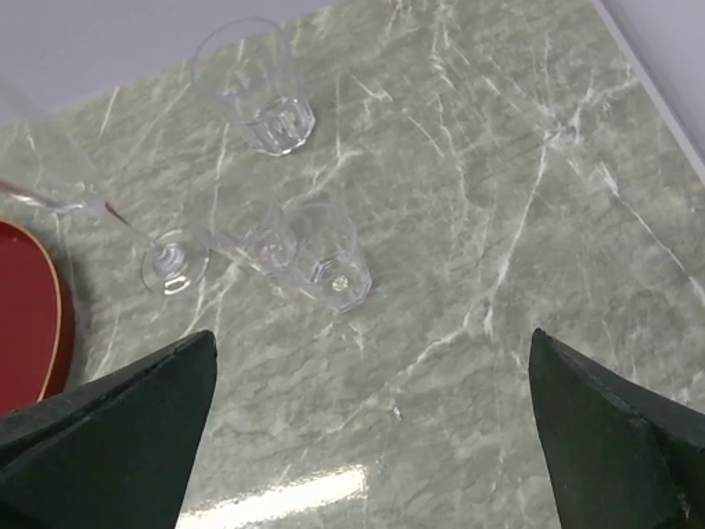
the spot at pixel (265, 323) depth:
43.6 cm.
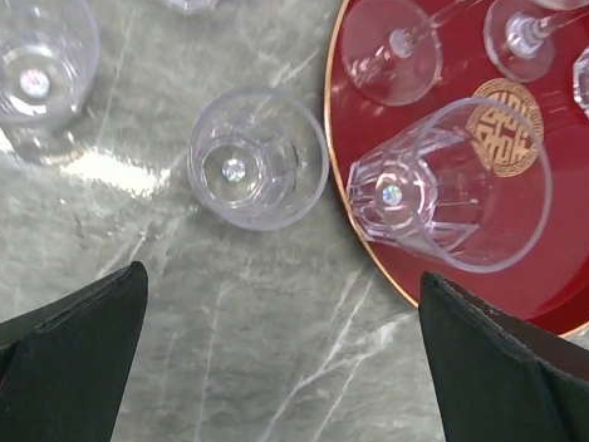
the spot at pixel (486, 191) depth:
28.1 cm.
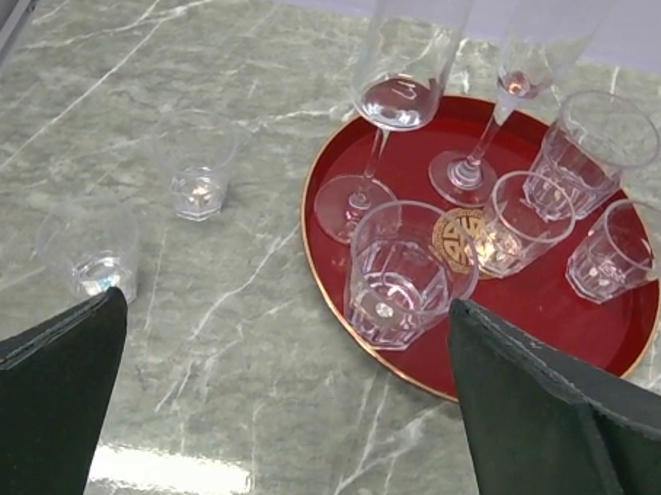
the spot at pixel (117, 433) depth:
36.9 cm.
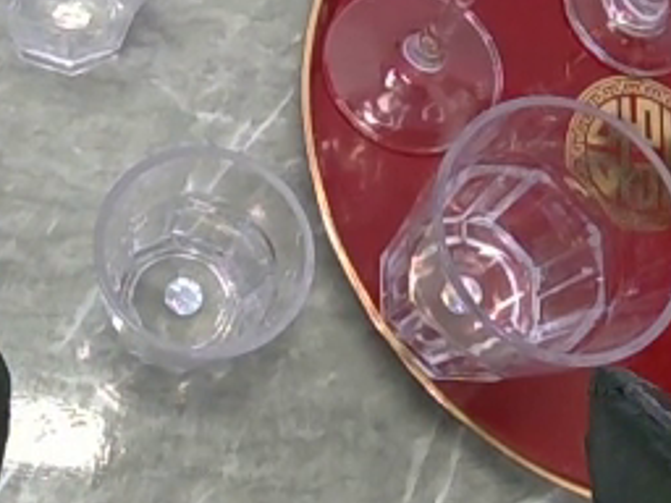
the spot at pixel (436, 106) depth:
40.6 cm.
